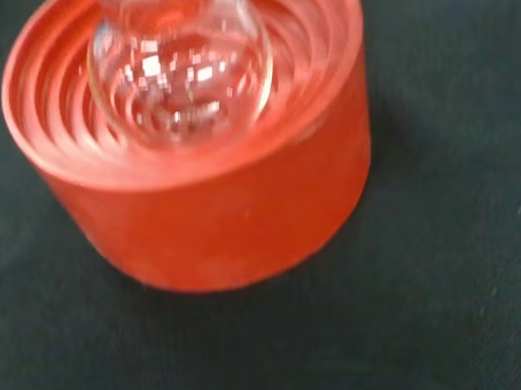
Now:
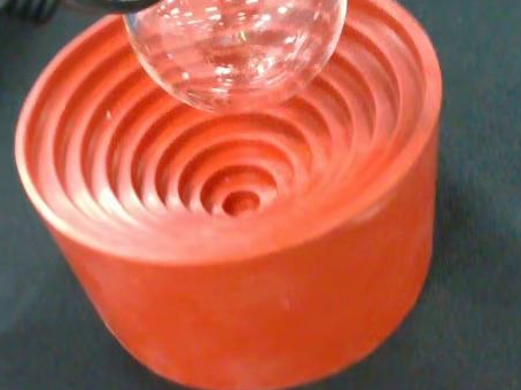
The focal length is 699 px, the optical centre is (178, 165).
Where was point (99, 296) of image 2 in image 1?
[89, 222]
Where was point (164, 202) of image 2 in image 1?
[136, 139]
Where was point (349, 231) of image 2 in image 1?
[292, 145]
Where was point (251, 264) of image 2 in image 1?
[214, 180]
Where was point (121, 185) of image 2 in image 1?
[97, 129]
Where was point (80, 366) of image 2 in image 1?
[79, 285]
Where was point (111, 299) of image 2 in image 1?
[101, 224]
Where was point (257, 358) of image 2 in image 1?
[228, 259]
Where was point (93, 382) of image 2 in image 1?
[91, 297]
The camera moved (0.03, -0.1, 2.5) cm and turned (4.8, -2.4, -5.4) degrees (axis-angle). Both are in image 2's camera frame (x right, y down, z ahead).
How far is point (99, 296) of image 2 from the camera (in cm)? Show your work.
Match in image 1: (89, 222)
Lens distortion: small
Corrected for the turn = (89, 222) rotated by (-4.8, 2.4, 5.4) degrees = (110, 274)
Disparity in y = 274 − 296 = -22 px
Pixels from centre = 274 − 165 = 109 px
Depth = (focal length × move down − pixels from centre × move ahead) ÷ disparity = (699 × (-0.1) − 109 × 2.5) ÷ (-22) = (-69.9 − 272.5) ÷ (-22) = -342.4 ÷ (-22) = 15.6 cm
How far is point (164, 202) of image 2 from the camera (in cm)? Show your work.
Match in image 1: (136, 139)
Lens distortion: small
Corrected for the turn = (136, 139) rotated by (-4.8, 2.4, 5.4) degrees = (165, 195)
Disparity in y = 195 − 202 = -7 px, too small to triangulate
Estimated depth ≈ 17.1 cm
